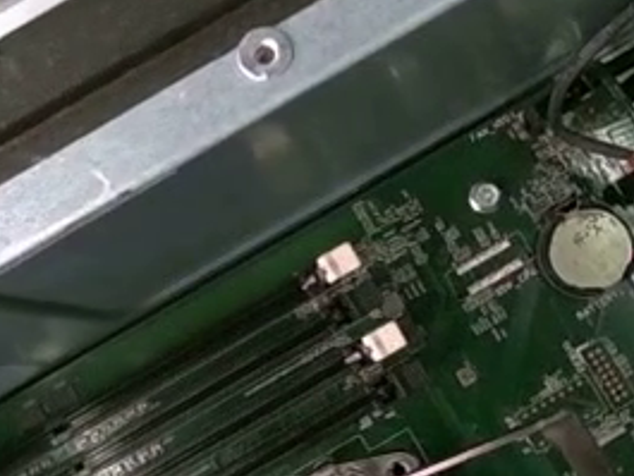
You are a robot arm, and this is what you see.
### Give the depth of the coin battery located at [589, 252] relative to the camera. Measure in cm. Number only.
22.8

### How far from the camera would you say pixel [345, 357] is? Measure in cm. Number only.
22.8

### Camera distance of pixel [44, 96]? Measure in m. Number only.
0.085

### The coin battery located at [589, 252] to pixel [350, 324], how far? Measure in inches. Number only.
2.4

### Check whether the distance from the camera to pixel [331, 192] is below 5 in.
No.

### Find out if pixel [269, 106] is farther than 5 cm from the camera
Yes.

